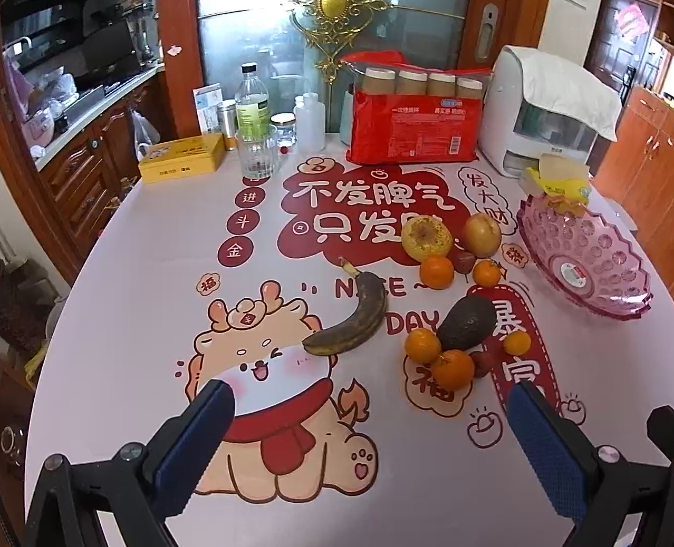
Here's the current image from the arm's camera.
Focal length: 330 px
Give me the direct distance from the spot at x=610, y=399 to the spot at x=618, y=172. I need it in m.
2.175 metres
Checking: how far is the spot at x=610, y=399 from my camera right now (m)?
0.299 metres
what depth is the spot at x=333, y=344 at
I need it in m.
0.346 metres
